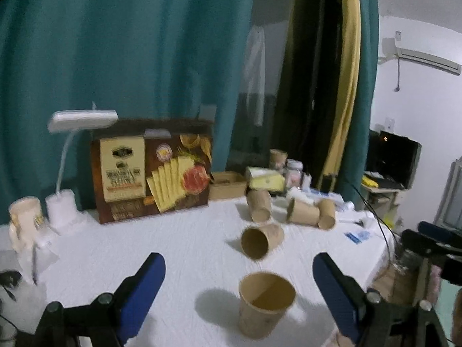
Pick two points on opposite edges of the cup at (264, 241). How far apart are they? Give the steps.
Actual size ≈ 9.4 cm
Opposite edges: (241, 245), (283, 238)
Size in pixels = √((283 − 241)² + (245 − 238)²) = 43 px
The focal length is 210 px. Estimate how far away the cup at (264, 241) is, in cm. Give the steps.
Distance = focal length × actual size ÷ size in pixels = 210 × 9.4 ÷ 43 = 45.9 cm
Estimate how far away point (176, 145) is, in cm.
49.7
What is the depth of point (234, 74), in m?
0.567
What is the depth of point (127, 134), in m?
0.411
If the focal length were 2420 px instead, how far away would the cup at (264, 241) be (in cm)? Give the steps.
Distance = focal length × actual size ÷ size in pixels = 2420 × 9.4 ÷ 43 = 529.0 cm
